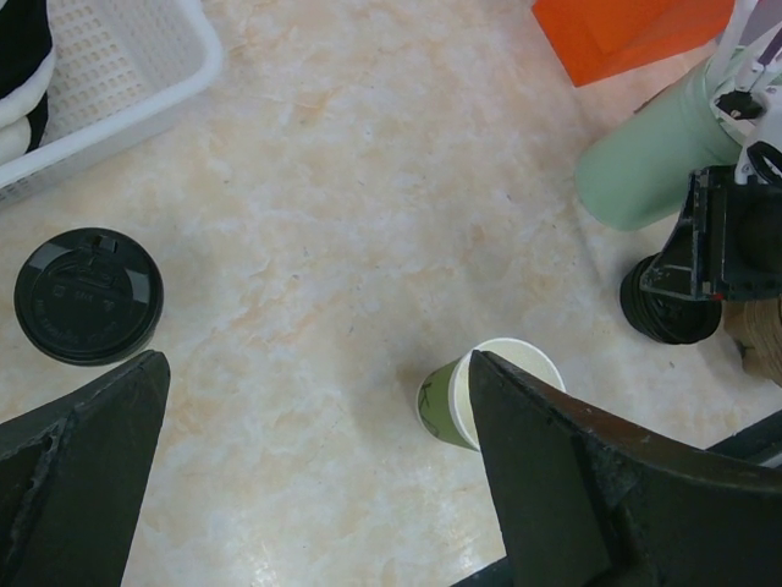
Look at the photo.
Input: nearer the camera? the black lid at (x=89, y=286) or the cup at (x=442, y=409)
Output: Comparing the black lid at (x=89, y=286) and the cup at (x=442, y=409), the smaller distance from the camera belongs to the black lid.
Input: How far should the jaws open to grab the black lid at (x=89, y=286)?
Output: To fit around the black lid at (x=89, y=286), the fingers should spread 3in.
